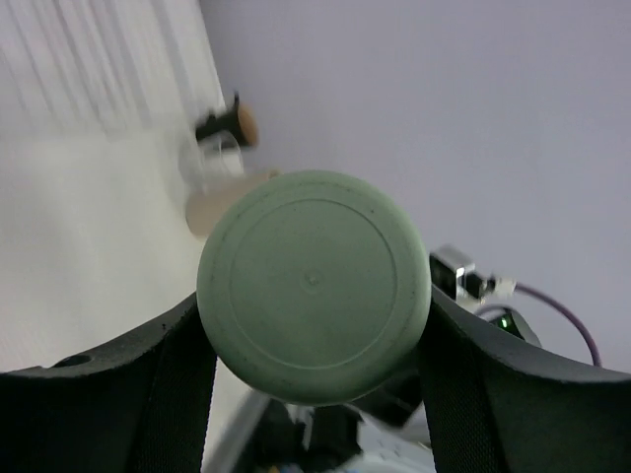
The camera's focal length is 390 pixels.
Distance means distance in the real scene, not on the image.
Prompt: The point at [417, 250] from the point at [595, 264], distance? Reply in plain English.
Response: A straight line from the point at [417, 250] to the point at [595, 264] would be 804 mm long.

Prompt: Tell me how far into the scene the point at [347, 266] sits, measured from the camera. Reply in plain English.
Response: The camera depth at the point at [347, 266] is 95 mm.

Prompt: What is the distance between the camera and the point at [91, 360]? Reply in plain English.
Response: From the lens, the point at [91, 360] is about 76 mm away.

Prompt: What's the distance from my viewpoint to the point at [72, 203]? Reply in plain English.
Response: The image puts the point at [72, 203] at a depth of 353 mm.

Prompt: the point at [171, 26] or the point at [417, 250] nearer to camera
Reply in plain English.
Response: In the depth comparison of the point at [171, 26] and the point at [417, 250], the closer one is the point at [417, 250].

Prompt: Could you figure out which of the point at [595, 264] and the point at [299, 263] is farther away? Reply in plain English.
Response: In terms of distance to the camera, between the point at [595, 264] and the point at [299, 263] the larger belongs to the point at [595, 264].

